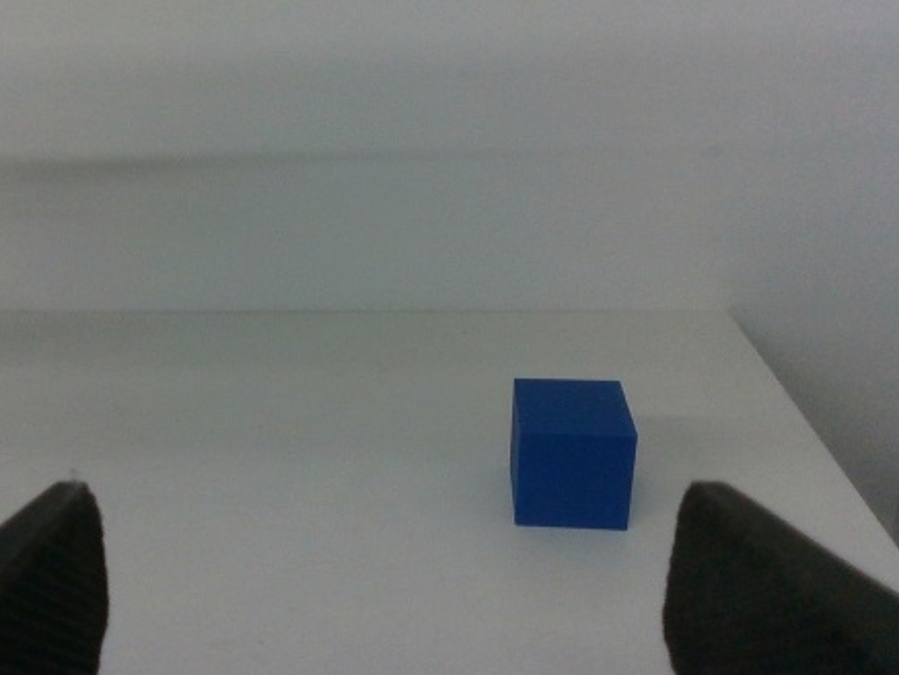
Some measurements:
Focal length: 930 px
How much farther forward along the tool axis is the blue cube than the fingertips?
roughly 27.1 centimeters
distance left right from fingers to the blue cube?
right by 9.9 centimeters
